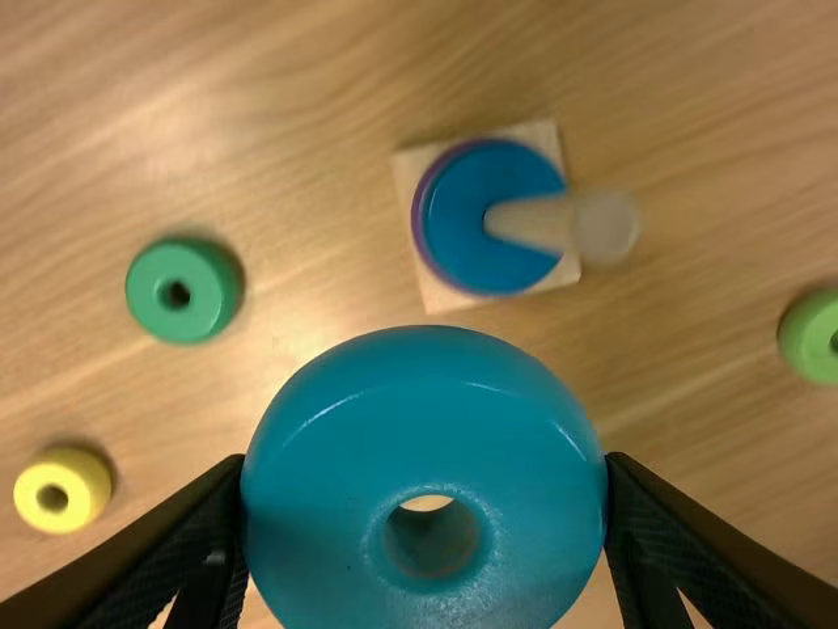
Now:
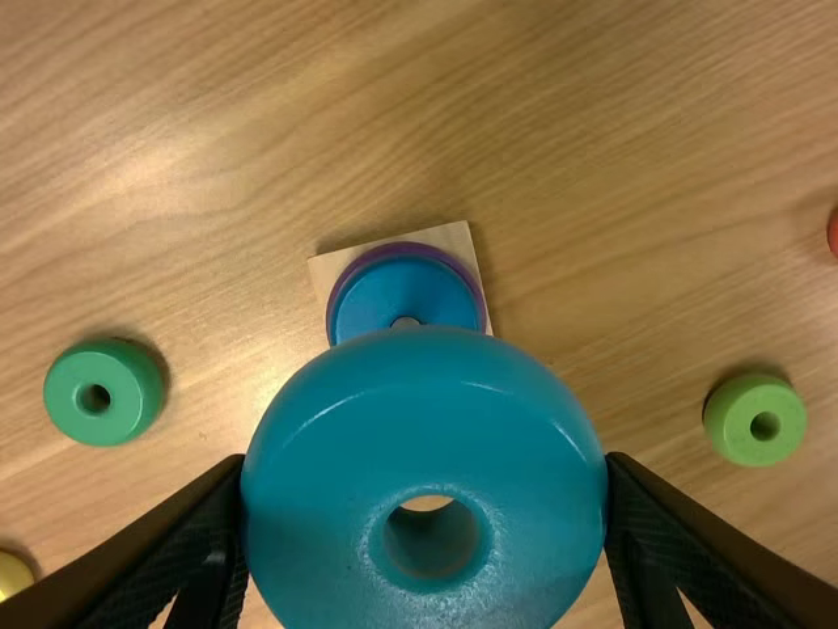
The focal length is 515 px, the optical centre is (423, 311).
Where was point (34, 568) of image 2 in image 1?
[111, 466]
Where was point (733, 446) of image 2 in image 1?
[810, 362]
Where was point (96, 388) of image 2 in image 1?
[176, 285]
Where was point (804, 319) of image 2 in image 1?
out of view
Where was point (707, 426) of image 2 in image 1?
[782, 343]
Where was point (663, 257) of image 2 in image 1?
[745, 167]
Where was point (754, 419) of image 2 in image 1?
[833, 336]
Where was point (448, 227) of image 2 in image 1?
[535, 127]
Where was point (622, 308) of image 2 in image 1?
[701, 220]
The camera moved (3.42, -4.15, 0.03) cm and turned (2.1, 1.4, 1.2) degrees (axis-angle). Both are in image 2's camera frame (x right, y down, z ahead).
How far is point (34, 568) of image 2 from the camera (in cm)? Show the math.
Same point in image 1: (111, 466)
Lens distortion: small
With the camera's turn undone = (111, 466) rotated by (-2.1, -1.4, -1.2) degrees = (93, 496)
Shift in y = 496 - 568 = -72 px
Pixels from centre = 496 - 311 = 185 px
Depth = (focal length * move down - pixels from centre * move ahead) / shift = (515 * (-4.15) - 185 * 0.03) / (-72) = (-2137.25 - 5.55) / (-72) = -2142.8 / (-72) = 29.8 cm
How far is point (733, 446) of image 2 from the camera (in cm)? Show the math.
Same point in image 1: (810, 362)
Lens distortion: small
With the camera's turn undone = (810, 362) rotated by (-2.1, -1.4, -1.2) degrees = (793, 372)
Shift in y = 372 - 446 = -74 px
Pixels from centre = 372 - 311 = 61 px
Depth = (focal length * move down - pixels from centre * move ahead) / shift = (515 * (-4.15) - 61 * 0.03) / (-74) = (-2137.25 - 1.83) / (-74) = -2139.08 / (-74) = 28.9 cm
